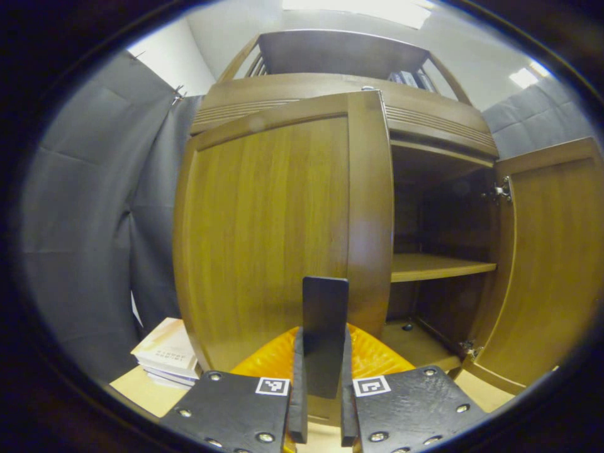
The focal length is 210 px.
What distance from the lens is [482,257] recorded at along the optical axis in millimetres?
301

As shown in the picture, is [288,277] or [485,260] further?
[485,260]

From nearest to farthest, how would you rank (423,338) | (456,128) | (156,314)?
(456,128), (423,338), (156,314)

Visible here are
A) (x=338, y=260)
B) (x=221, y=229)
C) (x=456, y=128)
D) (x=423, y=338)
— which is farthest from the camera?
(x=423, y=338)

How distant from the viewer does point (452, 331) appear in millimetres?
355

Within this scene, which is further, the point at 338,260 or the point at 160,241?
the point at 160,241

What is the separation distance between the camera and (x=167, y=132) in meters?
0.873

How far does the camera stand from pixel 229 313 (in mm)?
191

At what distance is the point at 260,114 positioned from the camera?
194 millimetres

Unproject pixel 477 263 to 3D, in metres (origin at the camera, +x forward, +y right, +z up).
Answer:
(0.291, 0.358, -0.085)

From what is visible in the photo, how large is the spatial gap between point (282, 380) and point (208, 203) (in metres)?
0.200

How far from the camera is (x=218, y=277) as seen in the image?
0.198 meters

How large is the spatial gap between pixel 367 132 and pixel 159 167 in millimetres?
1105

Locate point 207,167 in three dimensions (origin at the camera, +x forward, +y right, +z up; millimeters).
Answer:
(208, -110, 78)

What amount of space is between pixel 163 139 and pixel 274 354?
1.285 meters

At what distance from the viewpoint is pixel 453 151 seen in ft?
0.927

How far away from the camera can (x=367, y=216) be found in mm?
152

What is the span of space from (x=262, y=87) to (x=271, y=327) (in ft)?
1.424

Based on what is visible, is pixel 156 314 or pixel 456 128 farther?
pixel 156 314

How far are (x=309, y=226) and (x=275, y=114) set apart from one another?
0.146 metres

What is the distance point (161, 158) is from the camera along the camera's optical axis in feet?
2.777

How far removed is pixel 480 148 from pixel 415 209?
38.9 cm

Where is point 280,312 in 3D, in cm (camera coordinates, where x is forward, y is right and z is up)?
(17.1, -2.1, -9.0)
